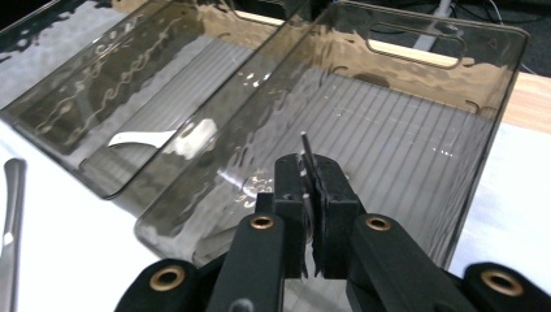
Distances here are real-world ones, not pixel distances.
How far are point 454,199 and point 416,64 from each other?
0.139 meters

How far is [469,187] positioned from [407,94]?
0.518 feet

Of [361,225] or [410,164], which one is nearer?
[361,225]

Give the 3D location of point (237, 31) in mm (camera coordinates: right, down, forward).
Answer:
(-49, -163, 366)

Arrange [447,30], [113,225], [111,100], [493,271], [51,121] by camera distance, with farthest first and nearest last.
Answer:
[111,100]
[51,121]
[113,225]
[447,30]
[493,271]

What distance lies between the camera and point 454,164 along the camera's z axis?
0.229 meters

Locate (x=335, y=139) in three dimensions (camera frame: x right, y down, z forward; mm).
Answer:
(58, -16, 266)

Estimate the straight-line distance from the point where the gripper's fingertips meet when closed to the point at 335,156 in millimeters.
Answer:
151

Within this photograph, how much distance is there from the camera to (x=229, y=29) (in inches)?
14.61

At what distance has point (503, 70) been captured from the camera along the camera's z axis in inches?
8.79

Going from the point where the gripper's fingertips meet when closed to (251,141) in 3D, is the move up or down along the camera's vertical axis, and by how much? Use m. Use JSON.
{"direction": "up", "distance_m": 0.022}

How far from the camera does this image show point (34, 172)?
31.1 cm

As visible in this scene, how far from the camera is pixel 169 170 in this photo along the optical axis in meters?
0.197

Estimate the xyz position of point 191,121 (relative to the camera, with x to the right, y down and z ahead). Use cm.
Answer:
(-6.0, -2.6, 20.3)

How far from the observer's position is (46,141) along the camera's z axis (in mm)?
292

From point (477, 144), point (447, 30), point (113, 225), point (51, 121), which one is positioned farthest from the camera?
point (51, 121)

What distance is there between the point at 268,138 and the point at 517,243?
20.1 centimetres

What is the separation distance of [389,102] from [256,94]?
0.141m

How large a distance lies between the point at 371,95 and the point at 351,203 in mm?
241

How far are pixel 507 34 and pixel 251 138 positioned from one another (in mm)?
208

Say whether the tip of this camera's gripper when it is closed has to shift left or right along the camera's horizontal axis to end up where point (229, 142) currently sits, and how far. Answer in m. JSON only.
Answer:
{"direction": "left", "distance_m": 0.044}

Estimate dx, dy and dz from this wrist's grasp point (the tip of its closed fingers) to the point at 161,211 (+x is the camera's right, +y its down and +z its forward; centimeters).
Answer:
(-7.9, 2.5, 6.2)

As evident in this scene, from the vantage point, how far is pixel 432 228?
20.5 centimetres

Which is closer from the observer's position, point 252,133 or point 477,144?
point 477,144

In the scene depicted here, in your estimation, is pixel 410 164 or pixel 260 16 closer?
pixel 410 164

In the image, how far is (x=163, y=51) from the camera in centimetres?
36.6

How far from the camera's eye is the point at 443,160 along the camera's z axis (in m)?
0.233
